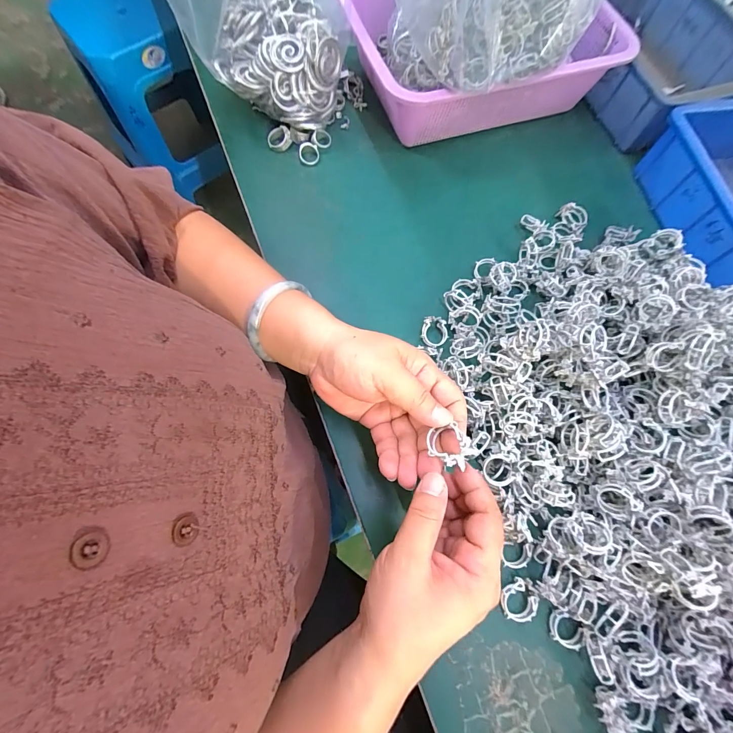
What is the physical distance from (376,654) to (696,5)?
79.4 cm

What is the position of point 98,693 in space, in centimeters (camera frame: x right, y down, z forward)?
(-9.7, 11.9, 12.6)

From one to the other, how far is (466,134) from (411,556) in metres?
0.47

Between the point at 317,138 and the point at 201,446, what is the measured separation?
1.281 ft

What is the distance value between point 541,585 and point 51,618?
0.958 feet

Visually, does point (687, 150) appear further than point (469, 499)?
Yes

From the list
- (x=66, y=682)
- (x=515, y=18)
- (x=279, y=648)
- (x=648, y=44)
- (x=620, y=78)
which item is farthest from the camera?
(x=648, y=44)

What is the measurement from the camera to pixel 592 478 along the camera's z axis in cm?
28.6

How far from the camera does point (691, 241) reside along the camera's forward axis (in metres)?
0.37

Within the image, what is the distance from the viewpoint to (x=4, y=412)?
0.13 meters

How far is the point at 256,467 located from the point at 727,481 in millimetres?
336

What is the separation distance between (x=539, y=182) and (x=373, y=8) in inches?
12.17

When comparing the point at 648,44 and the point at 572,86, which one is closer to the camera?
the point at 572,86

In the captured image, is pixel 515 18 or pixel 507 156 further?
pixel 507 156

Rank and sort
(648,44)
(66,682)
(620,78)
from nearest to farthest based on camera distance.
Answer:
(66,682) → (620,78) → (648,44)

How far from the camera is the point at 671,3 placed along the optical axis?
470mm

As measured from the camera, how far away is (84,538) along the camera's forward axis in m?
0.14

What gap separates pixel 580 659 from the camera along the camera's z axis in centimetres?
26.4

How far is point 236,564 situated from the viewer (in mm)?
179

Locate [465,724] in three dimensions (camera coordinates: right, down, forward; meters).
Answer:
(0.071, 0.257, 0.249)

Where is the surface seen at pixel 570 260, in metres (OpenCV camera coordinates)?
(0.211, -0.109, 0.358)

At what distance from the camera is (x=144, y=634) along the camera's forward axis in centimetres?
14.1

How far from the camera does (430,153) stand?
1.408 feet
